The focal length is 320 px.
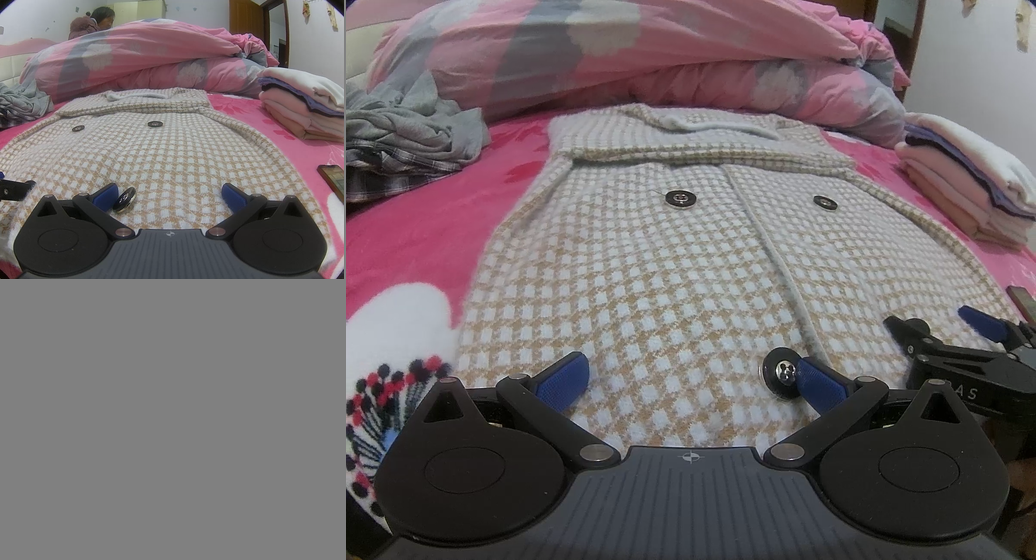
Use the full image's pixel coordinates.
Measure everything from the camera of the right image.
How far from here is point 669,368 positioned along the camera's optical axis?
0.141 meters

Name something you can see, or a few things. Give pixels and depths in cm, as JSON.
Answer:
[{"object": "tan-and-white checked knit coat", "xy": [692, 266], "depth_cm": 19.8}, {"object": "metal button", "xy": [781, 374], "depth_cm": 14.3}]

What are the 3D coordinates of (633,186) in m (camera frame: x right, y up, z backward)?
(-0.054, 0.089, -0.283)

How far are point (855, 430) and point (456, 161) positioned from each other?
0.466 meters

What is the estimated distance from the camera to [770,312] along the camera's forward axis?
0.570 feet

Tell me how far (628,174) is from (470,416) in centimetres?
27.2

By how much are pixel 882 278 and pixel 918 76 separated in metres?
2.149

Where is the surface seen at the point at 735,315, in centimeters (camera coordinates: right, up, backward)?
(2.3, -1.7, -16.9)

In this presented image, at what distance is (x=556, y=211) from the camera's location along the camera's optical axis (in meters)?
0.231

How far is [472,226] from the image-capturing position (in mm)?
217

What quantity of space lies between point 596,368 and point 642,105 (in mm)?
438

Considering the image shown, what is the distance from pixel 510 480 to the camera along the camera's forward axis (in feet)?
0.152

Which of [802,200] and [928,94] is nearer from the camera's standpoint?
[802,200]

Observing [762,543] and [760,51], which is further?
[760,51]

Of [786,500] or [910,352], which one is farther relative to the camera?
[910,352]

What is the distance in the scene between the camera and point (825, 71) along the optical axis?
60.9 centimetres

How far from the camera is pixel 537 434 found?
2.59 inches

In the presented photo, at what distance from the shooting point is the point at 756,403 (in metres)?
0.132
